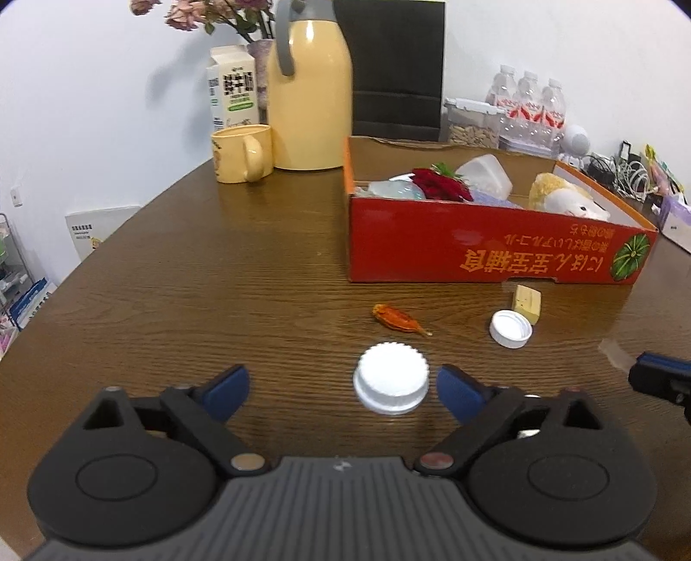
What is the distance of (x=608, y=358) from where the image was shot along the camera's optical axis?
0.18 metres

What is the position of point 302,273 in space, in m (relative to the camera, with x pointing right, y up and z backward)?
(-0.033, 0.012, -0.262)

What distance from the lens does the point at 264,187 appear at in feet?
1.41

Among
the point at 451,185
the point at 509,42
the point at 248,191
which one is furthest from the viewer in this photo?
the point at 509,42

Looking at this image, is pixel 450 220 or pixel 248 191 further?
pixel 248 191

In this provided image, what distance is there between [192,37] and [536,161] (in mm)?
786

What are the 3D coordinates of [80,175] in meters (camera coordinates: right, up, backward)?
(-0.874, 0.376, -0.755)

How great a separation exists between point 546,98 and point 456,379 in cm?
75.7

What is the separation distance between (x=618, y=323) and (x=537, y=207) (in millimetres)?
158

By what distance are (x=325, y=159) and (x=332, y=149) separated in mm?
21

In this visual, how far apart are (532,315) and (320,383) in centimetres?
15.7

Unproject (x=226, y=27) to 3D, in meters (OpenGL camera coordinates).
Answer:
(-0.270, 0.605, -0.526)

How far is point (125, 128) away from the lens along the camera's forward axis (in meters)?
0.67

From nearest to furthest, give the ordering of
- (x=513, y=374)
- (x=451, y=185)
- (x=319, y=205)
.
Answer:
1. (x=513, y=374)
2. (x=451, y=185)
3. (x=319, y=205)

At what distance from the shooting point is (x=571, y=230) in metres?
0.21

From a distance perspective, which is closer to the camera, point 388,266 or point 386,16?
point 388,266

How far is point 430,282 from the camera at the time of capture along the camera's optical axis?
0.25 metres

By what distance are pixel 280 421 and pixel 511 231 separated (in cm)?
20.3

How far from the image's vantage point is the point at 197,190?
0.44m

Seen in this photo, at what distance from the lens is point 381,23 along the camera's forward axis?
0.44 meters

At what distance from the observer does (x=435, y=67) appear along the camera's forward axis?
1.555ft

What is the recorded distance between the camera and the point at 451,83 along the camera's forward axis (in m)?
0.58
